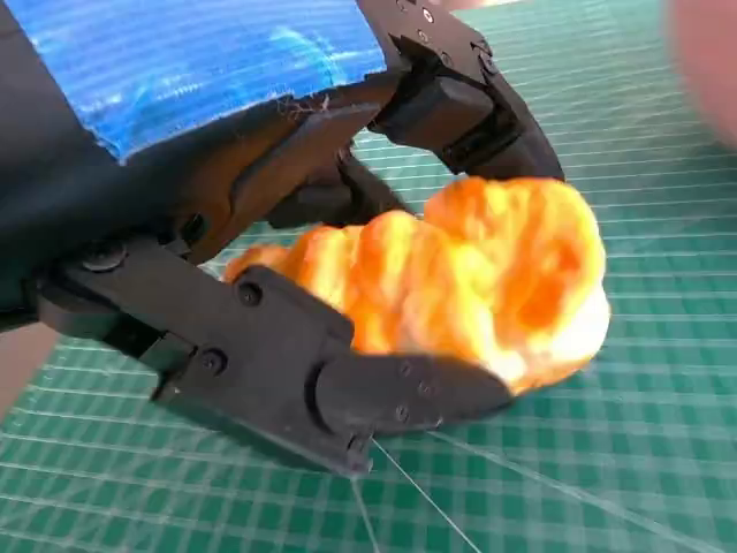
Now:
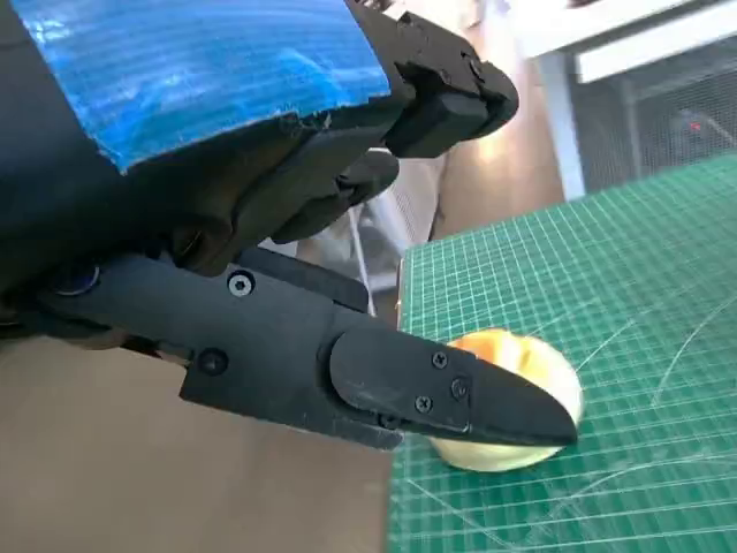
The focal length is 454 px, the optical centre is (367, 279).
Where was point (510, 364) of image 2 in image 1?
hidden
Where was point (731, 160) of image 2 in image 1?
out of view
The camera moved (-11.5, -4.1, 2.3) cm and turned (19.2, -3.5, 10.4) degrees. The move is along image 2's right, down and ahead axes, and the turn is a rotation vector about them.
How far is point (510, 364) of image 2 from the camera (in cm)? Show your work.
In image 1: hidden, so can't triangulate
Depth ≈ 21.1 cm
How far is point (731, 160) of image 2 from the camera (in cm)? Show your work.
In image 1: out of view, so can't triangulate
Depth ≈ 34.1 cm
